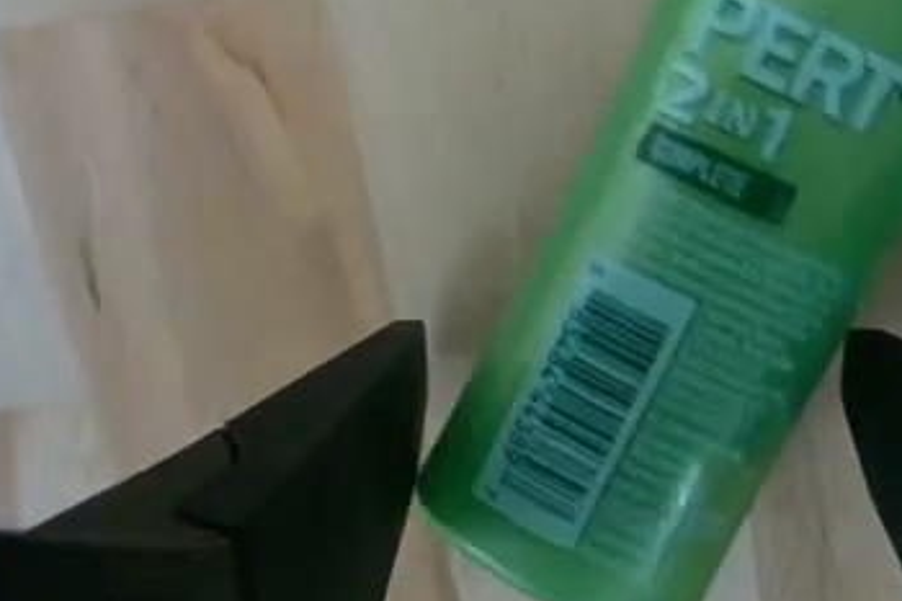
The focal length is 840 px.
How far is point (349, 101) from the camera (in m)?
0.107
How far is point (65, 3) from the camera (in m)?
0.103
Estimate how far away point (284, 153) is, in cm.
10.8
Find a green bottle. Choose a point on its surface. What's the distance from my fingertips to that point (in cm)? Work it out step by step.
Where the fingertips would meet: pixel (638, 360), depth ≈ 11.0 cm
Green bottle: pixel (820, 60), depth ≈ 8.2 cm
Forward = object depth - fingertip depth = 8.2 - 11.0 = -2.8 cm
Right of the fingertips ≈ 1.6 cm
Down from the fingertips ≈ -3.4 cm
Straight-line distance = √(forward² + right² + down²) = √((-2.8)² + 1.6² + (-3.4)²) = 4.7 cm
